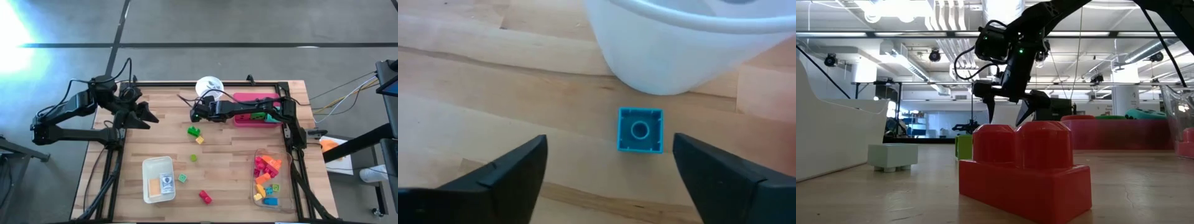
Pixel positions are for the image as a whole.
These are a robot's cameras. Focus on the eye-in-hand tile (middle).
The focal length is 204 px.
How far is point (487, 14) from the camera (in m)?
0.217
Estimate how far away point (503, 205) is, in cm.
6.3
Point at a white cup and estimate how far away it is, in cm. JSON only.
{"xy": [684, 37], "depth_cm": 7.5}
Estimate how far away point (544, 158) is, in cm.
10.0
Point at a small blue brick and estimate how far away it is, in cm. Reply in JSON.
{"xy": [640, 130], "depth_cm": 15.0}
